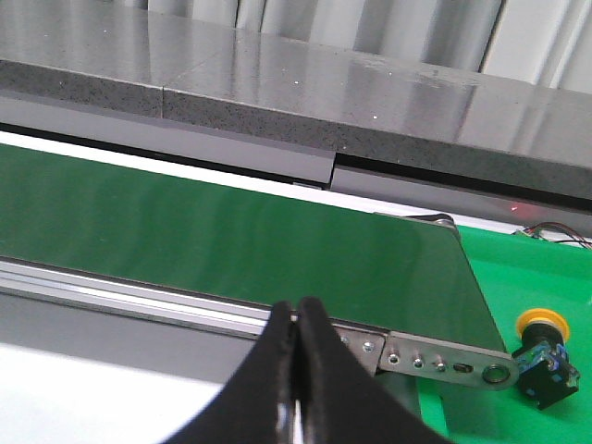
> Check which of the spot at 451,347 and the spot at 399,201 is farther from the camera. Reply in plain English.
The spot at 399,201 is farther.
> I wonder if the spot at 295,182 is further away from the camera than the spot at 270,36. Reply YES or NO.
NO
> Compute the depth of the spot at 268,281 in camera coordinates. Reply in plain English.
The camera is 0.301 m from the spot at 268,281.
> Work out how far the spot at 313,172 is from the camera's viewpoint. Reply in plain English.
I'd estimate 0.590 m.
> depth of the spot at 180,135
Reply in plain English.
Looks like 0.576 m.
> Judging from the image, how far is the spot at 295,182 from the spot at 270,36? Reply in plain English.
Around 0.557 m, point to point.
